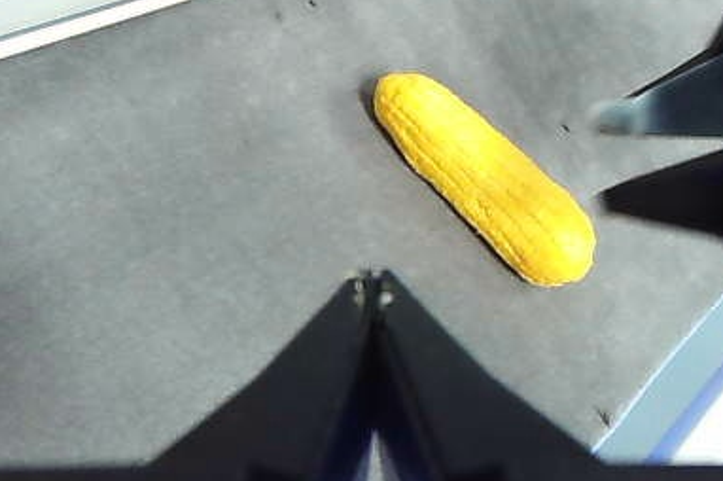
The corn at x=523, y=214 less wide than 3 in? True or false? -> True.
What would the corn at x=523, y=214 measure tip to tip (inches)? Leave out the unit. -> 5.3
